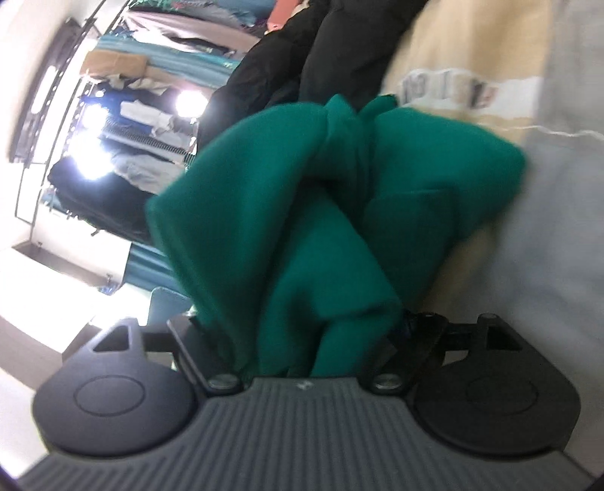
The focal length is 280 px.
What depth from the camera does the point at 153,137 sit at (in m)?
1.542

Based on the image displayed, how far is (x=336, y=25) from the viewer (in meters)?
0.266

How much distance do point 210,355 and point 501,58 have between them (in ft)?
0.675

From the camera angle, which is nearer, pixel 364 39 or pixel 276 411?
pixel 276 411

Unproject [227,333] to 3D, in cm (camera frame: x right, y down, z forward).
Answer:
(-2.4, 3.0, 7.9)

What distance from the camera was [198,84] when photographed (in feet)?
4.128

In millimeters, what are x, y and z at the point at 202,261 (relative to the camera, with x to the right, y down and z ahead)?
(-30, 7, 75)

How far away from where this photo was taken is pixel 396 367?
6.2 centimetres

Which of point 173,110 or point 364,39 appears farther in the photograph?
point 173,110

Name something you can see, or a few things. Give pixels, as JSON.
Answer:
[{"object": "black jacket", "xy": [302, 60]}]

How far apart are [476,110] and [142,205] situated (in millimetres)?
1569

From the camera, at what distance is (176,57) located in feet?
3.872

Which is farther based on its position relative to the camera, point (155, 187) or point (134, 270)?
point (134, 270)

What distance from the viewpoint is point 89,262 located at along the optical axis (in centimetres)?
197.2

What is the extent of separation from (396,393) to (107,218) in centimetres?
158.1

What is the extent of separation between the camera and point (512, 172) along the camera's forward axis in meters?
0.091

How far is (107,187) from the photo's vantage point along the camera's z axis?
1.170 meters

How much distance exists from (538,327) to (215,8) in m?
1.762
